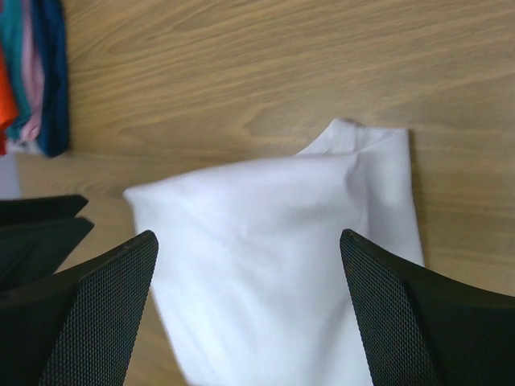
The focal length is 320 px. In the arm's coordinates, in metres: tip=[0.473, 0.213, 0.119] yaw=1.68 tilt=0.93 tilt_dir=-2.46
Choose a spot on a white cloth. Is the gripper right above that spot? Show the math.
White cloth: at (251, 291)
Where the gripper would land: (319, 210)
Error right in the image ≈ -0.052 m
Error up in the image ≈ -0.067 m
Image right, in the arm's axes = (cos(yaw), sin(yaw)) = (cos(1.68), sin(1.68)) = (-0.109, 0.994)
Image up, in the arm's axes = (-sin(yaw), cos(yaw)) = (-0.994, -0.109)
Move = error right × image right + error up × image up = -0.052 × (-0.109, 0.994) + (-0.067) × (-0.994, -0.109) = (0.072, -0.044) m
New position = tip + move = (0.473, 0.213) + (0.072, -0.044) = (0.545, 0.169) m
Length of the move = √(0.072² + (-0.044)²) = 0.084 m
Lined up (within 0.02 m)? 0.084 ≥ 0.02, so no
